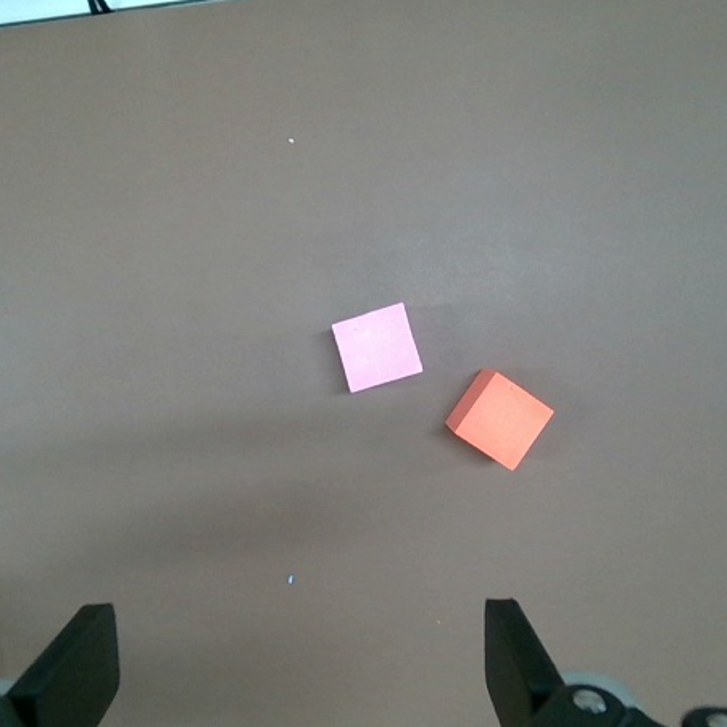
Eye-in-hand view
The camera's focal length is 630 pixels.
To bring the orange block at 497,415 to the pink block at 376,340, should the robot move it toward the left or the right side of the image?
Answer: left
Is the pink block at 376,340 narrow enough for gripper fingers that max out at 10 cm? (yes/no)
Answer: yes
